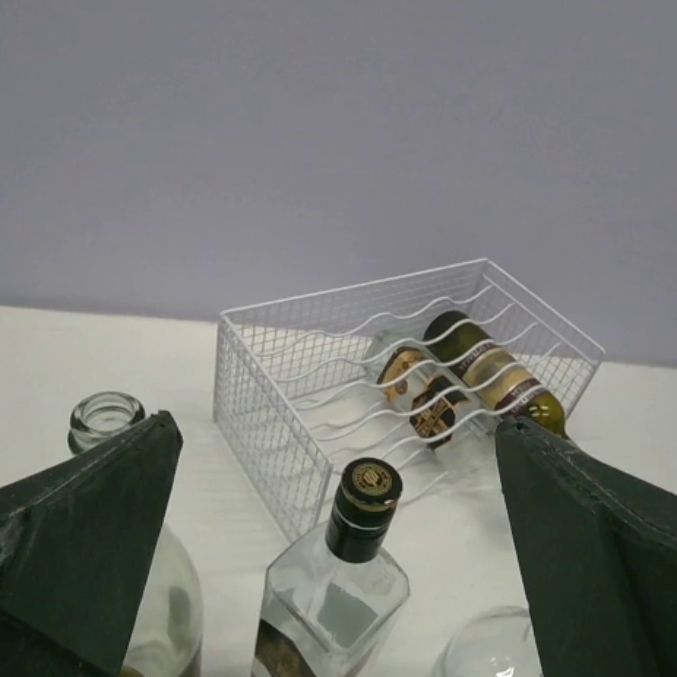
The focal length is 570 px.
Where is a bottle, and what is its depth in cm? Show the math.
Pixel: (335, 595)
Endpoints: (279, 556), (391, 625)
Span in pixels = √((391 - 279)² + (625 - 556)²) = 132 px
Actual span ≈ 7.1 cm
Depth = focal length · actual span / span in pixels = 570 · 7.1 / 132 = 30.7 cm
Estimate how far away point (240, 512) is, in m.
0.554
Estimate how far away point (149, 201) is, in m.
0.649
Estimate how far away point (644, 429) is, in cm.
77.8
